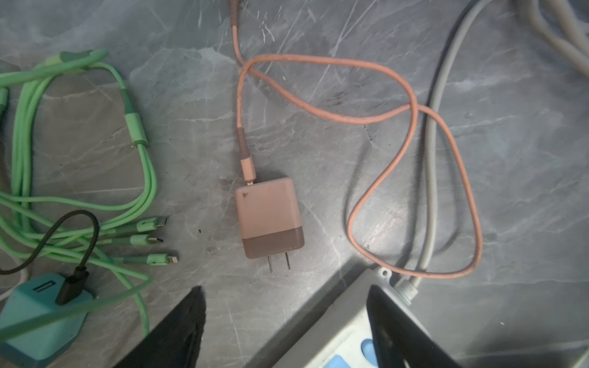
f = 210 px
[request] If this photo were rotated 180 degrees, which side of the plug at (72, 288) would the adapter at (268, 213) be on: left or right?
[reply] left
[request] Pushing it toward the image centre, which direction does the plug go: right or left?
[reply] right
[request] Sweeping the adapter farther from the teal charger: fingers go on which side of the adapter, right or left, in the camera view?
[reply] left
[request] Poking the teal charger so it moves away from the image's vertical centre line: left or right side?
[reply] right
